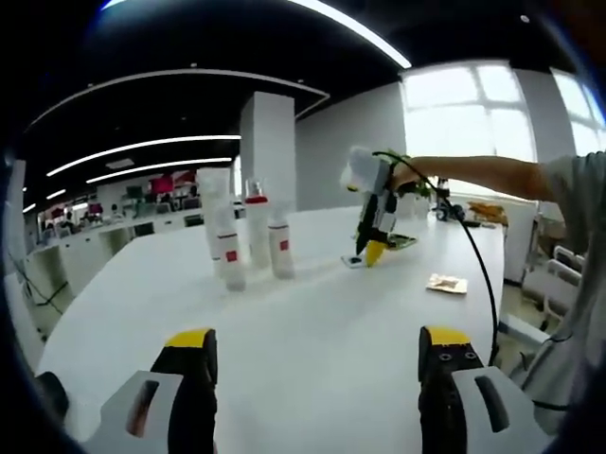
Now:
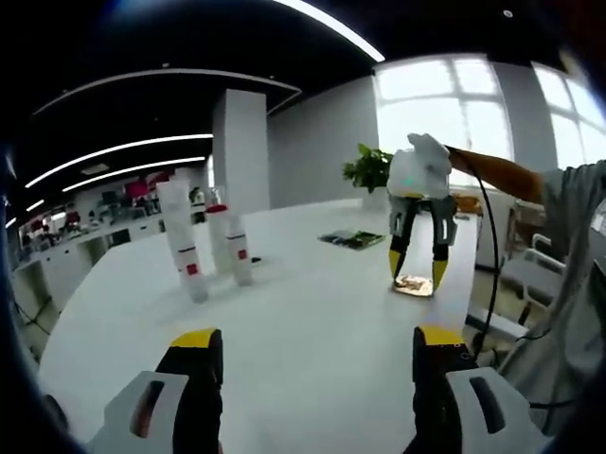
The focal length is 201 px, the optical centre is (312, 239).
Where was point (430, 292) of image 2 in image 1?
[464, 290]
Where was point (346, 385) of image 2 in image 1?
[395, 372]
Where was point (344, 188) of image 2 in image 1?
hidden
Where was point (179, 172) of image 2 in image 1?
[206, 172]
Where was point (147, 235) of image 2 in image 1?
[172, 229]
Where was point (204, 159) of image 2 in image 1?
[231, 160]
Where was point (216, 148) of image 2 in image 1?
[244, 149]
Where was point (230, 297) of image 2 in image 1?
[269, 288]
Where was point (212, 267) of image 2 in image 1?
[249, 258]
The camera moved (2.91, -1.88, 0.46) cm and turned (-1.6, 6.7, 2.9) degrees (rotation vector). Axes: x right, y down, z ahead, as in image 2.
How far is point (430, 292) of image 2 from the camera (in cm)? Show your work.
In image 1: (464, 290)
Lens distortion: too large to triangulate
Depth by eye ≈ 24.3 cm
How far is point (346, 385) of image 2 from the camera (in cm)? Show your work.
In image 1: (395, 372)
Lens distortion: too large to triangulate
Depth by eye ≈ 13.0 cm
